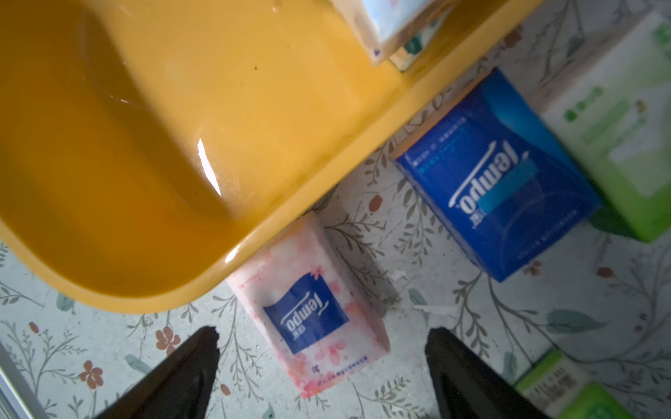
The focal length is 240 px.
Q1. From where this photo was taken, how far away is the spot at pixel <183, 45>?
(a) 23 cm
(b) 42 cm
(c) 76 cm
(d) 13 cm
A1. (d) 13 cm

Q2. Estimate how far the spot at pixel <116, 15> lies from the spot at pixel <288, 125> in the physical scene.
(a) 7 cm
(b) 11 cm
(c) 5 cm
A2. (b) 11 cm

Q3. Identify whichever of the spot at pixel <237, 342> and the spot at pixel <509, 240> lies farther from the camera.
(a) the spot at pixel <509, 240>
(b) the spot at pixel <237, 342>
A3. (b) the spot at pixel <237, 342>

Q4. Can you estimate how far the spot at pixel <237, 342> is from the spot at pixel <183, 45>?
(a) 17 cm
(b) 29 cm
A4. (a) 17 cm

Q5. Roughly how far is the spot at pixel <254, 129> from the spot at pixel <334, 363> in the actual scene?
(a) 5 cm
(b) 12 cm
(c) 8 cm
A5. (b) 12 cm

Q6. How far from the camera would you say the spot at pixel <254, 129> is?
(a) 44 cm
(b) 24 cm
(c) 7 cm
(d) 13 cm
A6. (d) 13 cm

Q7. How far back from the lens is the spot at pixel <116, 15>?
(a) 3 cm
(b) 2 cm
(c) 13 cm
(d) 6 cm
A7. (c) 13 cm

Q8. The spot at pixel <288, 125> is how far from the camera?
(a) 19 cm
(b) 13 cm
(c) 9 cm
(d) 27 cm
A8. (b) 13 cm

